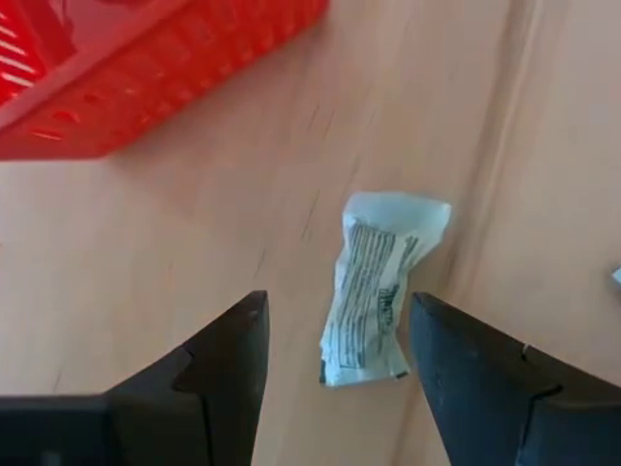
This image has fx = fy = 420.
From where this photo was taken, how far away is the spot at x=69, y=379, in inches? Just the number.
5.1
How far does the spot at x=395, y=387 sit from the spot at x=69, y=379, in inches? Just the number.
4.0
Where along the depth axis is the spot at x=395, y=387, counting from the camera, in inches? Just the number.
4.8
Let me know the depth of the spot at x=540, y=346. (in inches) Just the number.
4.6
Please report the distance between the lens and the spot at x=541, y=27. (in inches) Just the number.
4.8
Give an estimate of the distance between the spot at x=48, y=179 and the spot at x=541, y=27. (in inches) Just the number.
6.2
